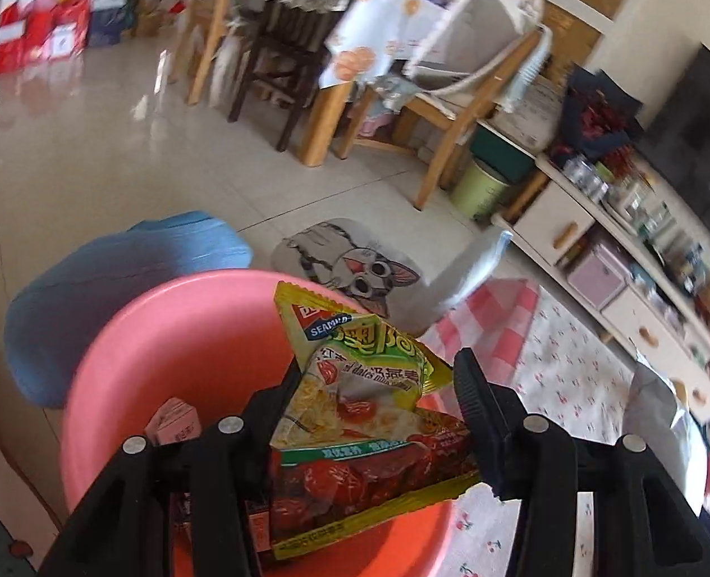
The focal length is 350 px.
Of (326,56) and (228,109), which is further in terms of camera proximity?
(228,109)

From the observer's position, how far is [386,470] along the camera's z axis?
79mm

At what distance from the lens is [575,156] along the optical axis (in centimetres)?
110.1

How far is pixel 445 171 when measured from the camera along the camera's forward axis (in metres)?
1.570

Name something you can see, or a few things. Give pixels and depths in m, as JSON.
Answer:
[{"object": "cat cushion", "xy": [355, 264], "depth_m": 0.621}, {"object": "pink bin", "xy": [164, 347], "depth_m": 0.195}, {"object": "blue stool", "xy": [126, 274], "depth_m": 0.217}]

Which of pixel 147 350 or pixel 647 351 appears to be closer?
pixel 147 350

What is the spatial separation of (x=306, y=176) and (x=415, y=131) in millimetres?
806

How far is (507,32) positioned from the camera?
838 mm

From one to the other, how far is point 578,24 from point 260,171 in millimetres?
1566

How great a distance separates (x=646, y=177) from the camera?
108.2 centimetres

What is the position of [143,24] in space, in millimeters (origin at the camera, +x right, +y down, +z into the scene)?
(-1770, -2057, 1745)

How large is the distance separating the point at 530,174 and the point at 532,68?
0.478 metres

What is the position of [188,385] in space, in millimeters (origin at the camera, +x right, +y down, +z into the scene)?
(-132, 77, 241)

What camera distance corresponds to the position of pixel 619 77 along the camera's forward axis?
0.973m

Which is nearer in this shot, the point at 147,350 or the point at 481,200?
the point at 147,350

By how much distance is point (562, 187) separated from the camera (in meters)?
1.142

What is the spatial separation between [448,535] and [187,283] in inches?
7.91

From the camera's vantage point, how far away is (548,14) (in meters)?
1.022
